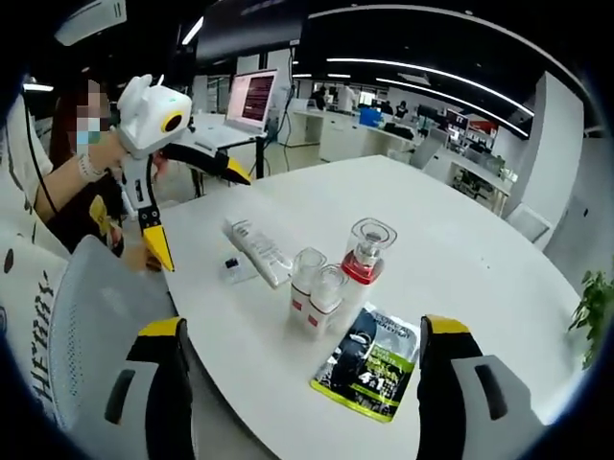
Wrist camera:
how far apart the spot at (445,270) and the spot at (204,300)
Give it in mm. Tell me briefly.
=> My estimate is 479 mm.
What's the distance between the spot at (195,277) and the spot at (278,137)? Give it in mm. Tell me briefly.
=> About 3731 mm apart.
How far does the camera sit from the spot at (195,277)? Give it in mm. Tell me briefly.
=> I'd estimate 308 mm.
Camera distance of the spot at (204,300)? Give it in mm. Tell me briefly.
=> 276 mm.
Is the spot at (377,123) more distant from the camera than 1100 mm? Yes or no?
=> Yes
depth from camera for the spot at (445,270)
Give it in mm. Tell me briefly.
=> About 366 mm from the camera.
